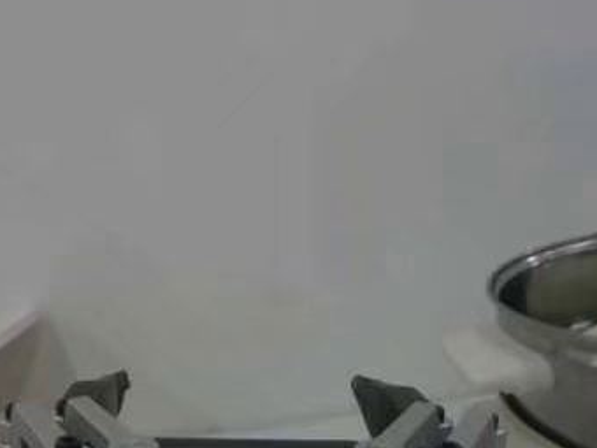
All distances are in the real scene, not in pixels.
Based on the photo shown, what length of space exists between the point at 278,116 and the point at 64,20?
289mm

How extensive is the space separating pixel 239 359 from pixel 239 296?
8.3 centimetres

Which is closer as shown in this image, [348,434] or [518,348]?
[518,348]

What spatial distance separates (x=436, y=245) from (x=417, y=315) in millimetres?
87

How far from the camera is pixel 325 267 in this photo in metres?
0.71

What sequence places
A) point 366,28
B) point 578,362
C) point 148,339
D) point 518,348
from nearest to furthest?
point 578,362 → point 518,348 → point 366,28 → point 148,339

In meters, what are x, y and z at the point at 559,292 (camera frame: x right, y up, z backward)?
(0.212, -0.057, -0.505)

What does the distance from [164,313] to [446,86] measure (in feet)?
1.42

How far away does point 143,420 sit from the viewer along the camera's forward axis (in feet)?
2.44

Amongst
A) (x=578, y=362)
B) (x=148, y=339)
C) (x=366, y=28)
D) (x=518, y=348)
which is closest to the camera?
(x=578, y=362)

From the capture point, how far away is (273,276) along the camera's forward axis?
0.71 meters

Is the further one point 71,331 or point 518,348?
point 71,331

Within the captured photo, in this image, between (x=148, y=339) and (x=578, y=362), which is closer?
(x=578, y=362)

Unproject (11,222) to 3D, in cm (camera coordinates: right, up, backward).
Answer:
(-37.6, 0.3, -71.4)

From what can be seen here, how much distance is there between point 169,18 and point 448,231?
1.352 feet

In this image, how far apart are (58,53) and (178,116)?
170mm

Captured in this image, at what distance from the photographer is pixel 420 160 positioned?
69.0cm

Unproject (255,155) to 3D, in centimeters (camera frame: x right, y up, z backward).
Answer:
(-5.3, 8.2, -69.5)

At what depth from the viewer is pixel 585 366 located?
33.1cm

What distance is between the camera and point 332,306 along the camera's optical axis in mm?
716

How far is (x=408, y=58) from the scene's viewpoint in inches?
26.67

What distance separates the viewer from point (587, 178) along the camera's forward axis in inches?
26.94

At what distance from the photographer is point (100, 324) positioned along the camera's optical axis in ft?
2.39
